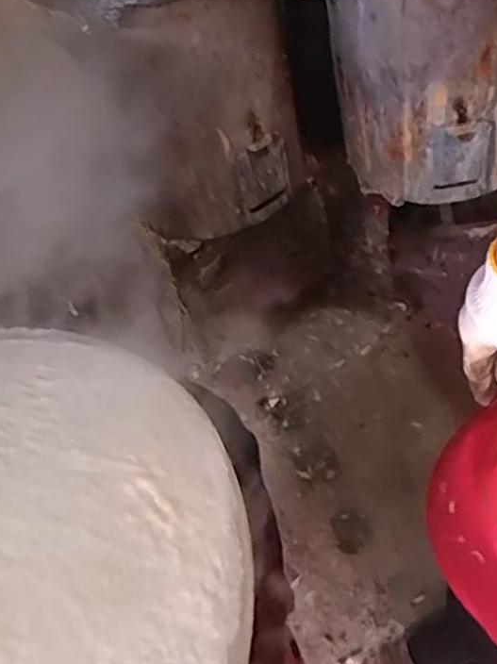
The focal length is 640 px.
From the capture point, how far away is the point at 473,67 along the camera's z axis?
3.071 ft

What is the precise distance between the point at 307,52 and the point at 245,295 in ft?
1.908

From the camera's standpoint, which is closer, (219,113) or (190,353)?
(219,113)

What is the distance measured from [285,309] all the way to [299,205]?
25.6 centimetres

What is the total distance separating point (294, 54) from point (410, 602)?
108.3 cm

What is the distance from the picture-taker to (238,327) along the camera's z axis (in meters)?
1.508

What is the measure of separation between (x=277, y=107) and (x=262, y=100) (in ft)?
0.113

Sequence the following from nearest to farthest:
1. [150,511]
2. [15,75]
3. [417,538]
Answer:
[150,511]
[15,75]
[417,538]

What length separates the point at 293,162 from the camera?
47.30 inches

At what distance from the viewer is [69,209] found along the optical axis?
107.0 centimetres

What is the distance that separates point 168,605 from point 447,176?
0.930 m

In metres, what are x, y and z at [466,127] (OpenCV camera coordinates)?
(0.367, -0.344, 1.015)

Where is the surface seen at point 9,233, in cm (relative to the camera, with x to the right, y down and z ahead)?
(-37.2, -16.1, 105.4)

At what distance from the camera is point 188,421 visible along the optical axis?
0.442 metres

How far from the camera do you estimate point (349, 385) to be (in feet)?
4.486

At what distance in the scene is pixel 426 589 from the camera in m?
1.115

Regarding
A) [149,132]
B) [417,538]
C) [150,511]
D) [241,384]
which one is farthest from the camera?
[241,384]

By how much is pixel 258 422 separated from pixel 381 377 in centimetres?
26.9

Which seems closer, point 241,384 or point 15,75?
point 15,75

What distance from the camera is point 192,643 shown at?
0.367 m

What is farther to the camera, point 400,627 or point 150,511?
point 400,627

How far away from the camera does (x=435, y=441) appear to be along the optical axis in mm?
1261

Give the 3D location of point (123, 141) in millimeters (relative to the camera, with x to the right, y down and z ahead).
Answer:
(-199, -305, 1021)
